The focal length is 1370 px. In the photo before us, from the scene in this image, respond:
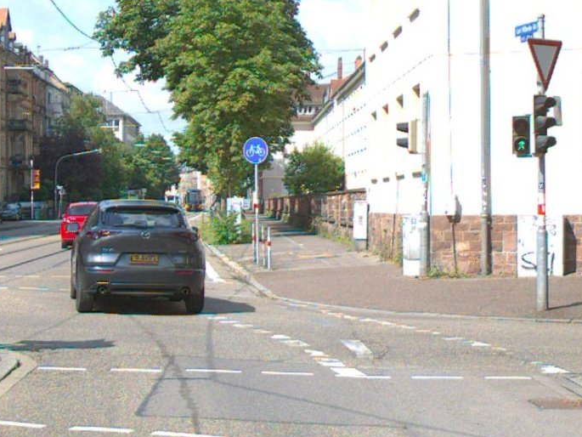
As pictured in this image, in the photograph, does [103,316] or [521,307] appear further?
[521,307]

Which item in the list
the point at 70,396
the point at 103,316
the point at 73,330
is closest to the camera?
the point at 70,396

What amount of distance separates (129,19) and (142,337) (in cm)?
4903

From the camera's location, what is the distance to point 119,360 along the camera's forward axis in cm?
1330

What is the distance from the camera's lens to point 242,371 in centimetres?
1272

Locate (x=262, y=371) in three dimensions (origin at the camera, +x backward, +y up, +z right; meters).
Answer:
(-12.71, -1.35, -0.27)

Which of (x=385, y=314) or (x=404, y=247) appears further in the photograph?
(x=404, y=247)

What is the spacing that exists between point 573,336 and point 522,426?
6.25 m

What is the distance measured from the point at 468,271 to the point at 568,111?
128 inches

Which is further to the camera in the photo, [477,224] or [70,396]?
[477,224]

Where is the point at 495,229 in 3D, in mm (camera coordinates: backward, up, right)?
(-24823, -186, 3694)

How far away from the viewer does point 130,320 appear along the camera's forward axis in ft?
58.9

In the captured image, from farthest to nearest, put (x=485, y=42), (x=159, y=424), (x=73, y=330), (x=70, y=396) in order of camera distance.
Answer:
1. (x=485, y=42)
2. (x=73, y=330)
3. (x=70, y=396)
4. (x=159, y=424)

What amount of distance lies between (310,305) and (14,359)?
891 cm

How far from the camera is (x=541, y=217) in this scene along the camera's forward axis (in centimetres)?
1983

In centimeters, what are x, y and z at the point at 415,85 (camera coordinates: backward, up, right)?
(-2739, 253, 248)

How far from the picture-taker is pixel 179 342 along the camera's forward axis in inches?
592

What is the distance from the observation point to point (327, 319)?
18396mm

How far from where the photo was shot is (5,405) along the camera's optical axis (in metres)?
10.5

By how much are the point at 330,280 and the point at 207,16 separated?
28071 mm

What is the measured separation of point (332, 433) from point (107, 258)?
915 centimetres

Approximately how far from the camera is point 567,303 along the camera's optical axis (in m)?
20.6

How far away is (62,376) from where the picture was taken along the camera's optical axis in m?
12.3
